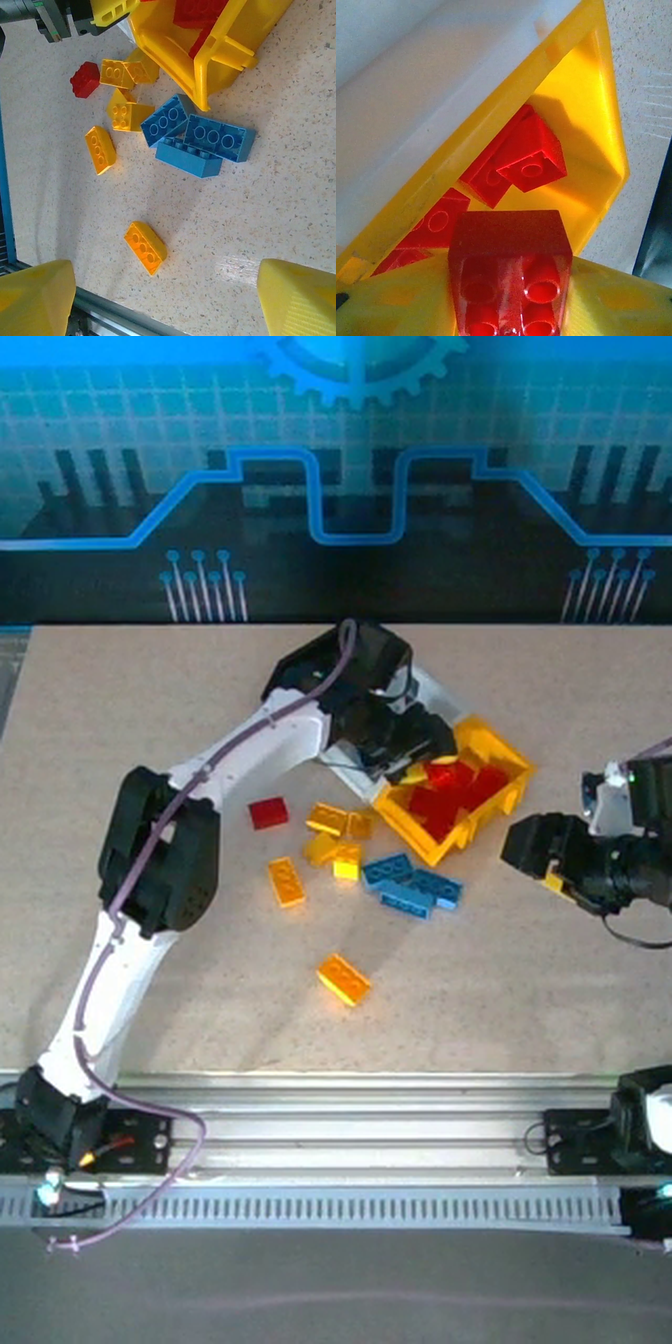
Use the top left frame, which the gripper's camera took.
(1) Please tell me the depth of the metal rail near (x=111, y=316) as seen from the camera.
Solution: approx. 43.4 cm
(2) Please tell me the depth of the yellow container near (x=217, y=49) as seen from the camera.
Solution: approx. 19.9 cm
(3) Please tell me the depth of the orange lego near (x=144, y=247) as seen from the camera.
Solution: approx. 33.7 cm
